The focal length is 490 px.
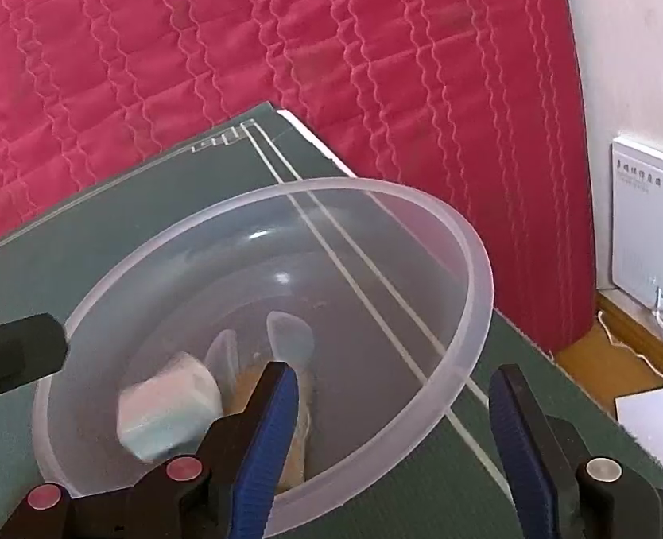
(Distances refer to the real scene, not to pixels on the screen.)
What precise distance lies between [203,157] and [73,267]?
0.644ft

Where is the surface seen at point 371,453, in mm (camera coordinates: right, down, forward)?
(11, 54, 137)

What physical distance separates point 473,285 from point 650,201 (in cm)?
70.5

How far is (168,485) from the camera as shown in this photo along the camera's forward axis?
0.07 m

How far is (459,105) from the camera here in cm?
67.6

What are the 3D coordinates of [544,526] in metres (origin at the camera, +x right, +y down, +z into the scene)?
(0.033, 0.043, 0.067)

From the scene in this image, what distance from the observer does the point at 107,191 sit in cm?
55.1

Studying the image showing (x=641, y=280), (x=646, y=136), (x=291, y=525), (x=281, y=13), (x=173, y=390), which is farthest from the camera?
(x=641, y=280)

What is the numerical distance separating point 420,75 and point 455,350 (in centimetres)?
57.7

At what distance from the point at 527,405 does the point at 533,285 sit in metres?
0.86

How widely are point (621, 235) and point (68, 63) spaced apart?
3.107ft

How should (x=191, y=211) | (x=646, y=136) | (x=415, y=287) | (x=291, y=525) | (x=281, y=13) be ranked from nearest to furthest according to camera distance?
(x=291, y=525) → (x=415, y=287) → (x=191, y=211) → (x=281, y=13) → (x=646, y=136)

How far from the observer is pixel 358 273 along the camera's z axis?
10.53 inches

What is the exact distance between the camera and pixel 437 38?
627 mm

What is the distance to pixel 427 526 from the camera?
14.6 cm

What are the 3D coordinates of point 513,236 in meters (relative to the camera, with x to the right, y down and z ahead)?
(0.316, -0.057, 0.817)

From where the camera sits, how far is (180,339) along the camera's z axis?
0.26 m

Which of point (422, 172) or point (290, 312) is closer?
point (290, 312)

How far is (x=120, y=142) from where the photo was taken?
1.924ft

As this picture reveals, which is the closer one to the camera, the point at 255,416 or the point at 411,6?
the point at 255,416

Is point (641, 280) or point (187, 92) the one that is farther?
point (641, 280)

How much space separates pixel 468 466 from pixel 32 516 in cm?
14.0

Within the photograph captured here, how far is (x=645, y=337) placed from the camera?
2.770ft
